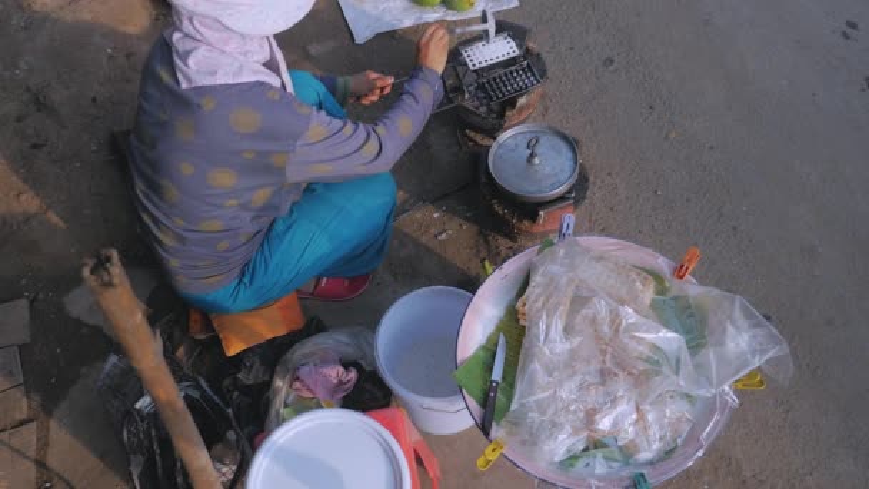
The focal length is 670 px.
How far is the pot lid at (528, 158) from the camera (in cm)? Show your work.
Opposite edges: (486, 163), (580, 163)
Real span across the view ≈ 37.0 cm
Apparent span = 580 − 486 = 94 px
Depth = focal length × real span ÷ apparent span = 670 × 37.0 ÷ 94 = 263.7 cm
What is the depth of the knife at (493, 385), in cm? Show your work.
Opposite edges: (504, 335), (485, 435)
Real span across the view ≈ 29.5 cm
Apparent span = √((504 − 485)² + (435 − 335)²) = 102 px
Depth = focal length × real span ÷ apparent span = 670 × 29.5 ÷ 102 = 193.8 cm
